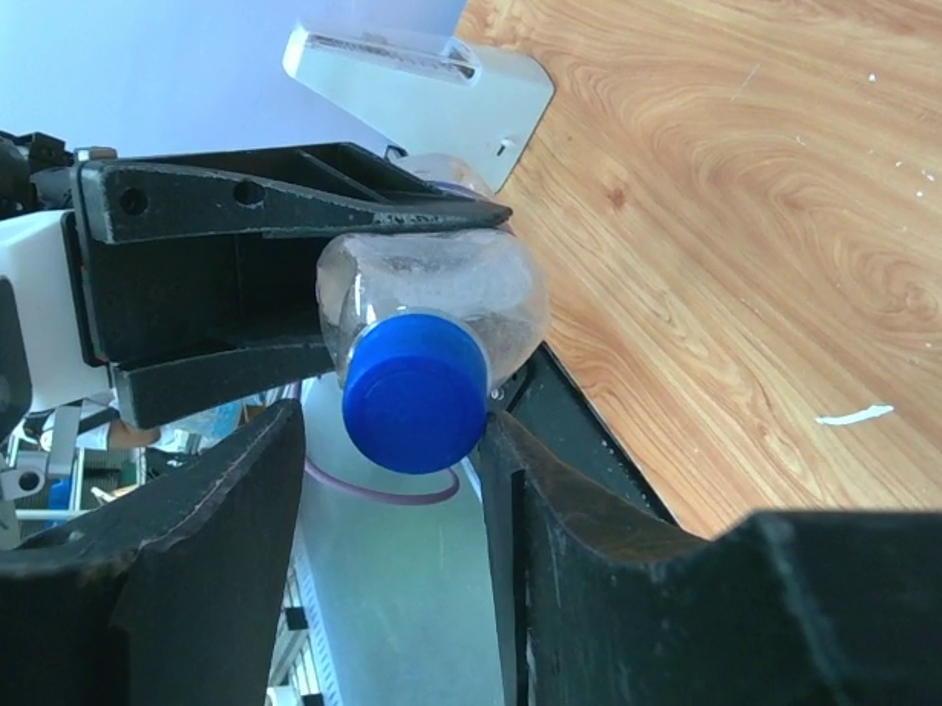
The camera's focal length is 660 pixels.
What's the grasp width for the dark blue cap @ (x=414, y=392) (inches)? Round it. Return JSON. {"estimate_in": 1}
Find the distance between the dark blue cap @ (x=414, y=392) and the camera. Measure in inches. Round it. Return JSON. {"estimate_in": 5}
